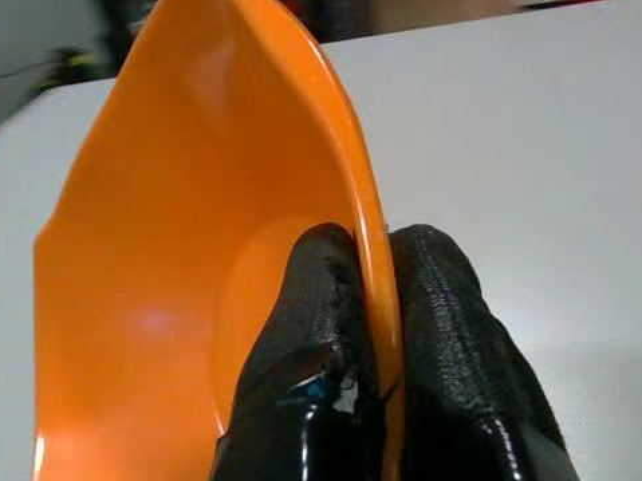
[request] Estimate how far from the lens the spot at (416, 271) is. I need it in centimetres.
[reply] About 7 cm from the camera.
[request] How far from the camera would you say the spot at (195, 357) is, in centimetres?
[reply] I'd say 19 cm.
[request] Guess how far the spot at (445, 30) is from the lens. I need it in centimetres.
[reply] Close to 73 cm.
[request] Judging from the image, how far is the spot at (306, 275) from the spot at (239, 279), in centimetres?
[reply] Straight line: 11 cm.
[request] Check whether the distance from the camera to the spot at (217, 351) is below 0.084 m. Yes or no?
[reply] no
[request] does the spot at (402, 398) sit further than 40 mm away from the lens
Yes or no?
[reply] yes
